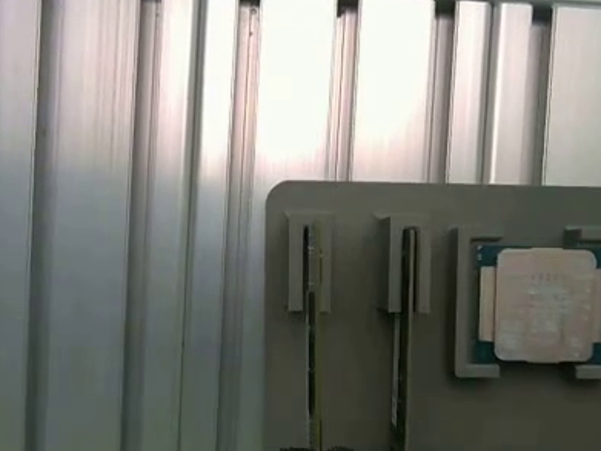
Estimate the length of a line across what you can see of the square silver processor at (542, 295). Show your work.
True span: about 4.3 cm
Opposite edges: (542, 248), (542, 362)
Span in pixels = 362 - 248 = 114 px
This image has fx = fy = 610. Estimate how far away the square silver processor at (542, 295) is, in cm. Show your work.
Distance = focal length * true span / span in pixels = 610 * 4.3 / 114 = 23.0 cm
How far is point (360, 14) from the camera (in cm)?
24.6
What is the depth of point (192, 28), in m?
0.245
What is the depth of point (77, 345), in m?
0.248
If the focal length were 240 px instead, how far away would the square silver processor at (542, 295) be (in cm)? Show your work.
Distance = focal length * true span / span in pixels = 240 * 4.3 / 114 = 9.1 cm
